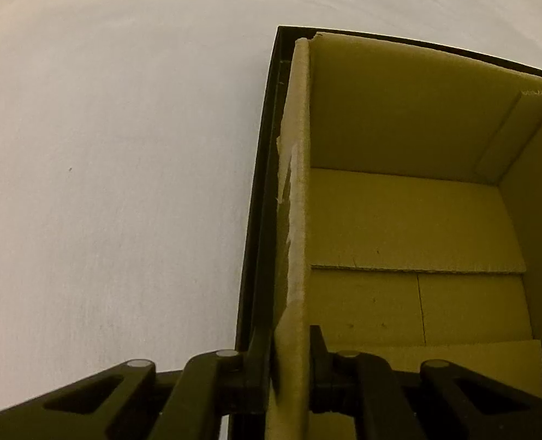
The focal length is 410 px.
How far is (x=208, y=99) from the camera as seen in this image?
300 mm

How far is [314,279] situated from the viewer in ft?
0.70

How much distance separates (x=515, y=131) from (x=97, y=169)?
0.27 meters

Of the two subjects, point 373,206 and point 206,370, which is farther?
point 373,206

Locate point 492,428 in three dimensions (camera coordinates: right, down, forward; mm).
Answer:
(39, 37, 58)

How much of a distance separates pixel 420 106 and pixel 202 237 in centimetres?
14.4

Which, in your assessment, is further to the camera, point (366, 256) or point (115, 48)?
point (115, 48)

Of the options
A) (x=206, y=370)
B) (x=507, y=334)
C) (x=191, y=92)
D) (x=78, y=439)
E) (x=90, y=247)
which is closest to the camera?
(x=78, y=439)

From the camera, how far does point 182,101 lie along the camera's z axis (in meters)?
0.30

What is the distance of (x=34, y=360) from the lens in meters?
0.20

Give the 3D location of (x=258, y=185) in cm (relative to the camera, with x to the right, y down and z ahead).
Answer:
(-0.7, -2.0, 23.9)

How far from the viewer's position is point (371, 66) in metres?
0.19

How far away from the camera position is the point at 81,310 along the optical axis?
21.3 cm

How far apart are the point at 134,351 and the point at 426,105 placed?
0.20 metres

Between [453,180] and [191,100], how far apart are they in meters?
0.20

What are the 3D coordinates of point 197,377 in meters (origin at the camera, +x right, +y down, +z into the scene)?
(-0.017, 0.035, 0.085)

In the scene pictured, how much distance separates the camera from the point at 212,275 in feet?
0.74

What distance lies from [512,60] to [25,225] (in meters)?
0.46

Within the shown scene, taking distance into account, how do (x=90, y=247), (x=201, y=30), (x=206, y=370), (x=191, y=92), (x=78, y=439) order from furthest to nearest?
(x=201, y=30), (x=191, y=92), (x=90, y=247), (x=206, y=370), (x=78, y=439)

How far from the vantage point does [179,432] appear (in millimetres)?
62

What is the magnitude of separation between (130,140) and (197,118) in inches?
2.02

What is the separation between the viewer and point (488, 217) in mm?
233

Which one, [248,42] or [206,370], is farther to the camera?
[248,42]
